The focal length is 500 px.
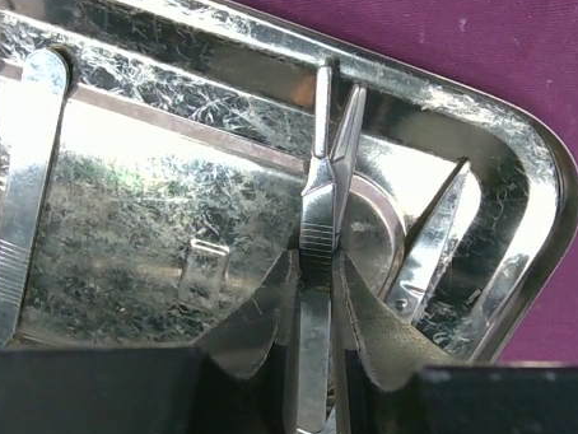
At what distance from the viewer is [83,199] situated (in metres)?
0.15

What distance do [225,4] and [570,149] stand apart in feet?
0.32

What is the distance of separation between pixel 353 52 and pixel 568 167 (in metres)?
0.07

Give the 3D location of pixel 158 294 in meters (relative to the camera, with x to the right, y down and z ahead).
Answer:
(-0.042, 0.025, 0.165)

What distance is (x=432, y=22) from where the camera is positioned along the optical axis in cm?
11.9

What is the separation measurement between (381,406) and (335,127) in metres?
0.09

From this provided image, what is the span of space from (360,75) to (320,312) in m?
0.07

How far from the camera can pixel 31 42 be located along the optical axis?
131 millimetres

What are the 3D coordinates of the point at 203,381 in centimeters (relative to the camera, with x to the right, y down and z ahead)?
(-0.7, 1.3, 4.1)

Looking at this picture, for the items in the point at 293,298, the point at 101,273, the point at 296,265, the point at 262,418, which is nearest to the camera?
the point at 262,418

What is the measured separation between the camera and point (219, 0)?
12.0 cm

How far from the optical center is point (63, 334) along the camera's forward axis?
0.18 metres

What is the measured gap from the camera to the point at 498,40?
0.390ft

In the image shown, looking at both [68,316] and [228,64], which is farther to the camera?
[68,316]

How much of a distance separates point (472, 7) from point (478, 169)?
0.139 ft

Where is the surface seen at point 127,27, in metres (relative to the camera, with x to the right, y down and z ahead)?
(-0.040, -0.047, 0.126)

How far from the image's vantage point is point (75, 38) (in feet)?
0.42

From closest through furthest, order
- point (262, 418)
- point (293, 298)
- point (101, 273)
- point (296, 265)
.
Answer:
point (262, 418)
point (293, 298)
point (296, 265)
point (101, 273)

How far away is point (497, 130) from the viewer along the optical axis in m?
0.13

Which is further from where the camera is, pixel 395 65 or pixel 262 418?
pixel 395 65

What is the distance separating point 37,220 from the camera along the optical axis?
15.6 cm

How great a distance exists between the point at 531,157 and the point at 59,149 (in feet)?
0.43

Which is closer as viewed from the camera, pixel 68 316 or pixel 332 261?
pixel 332 261
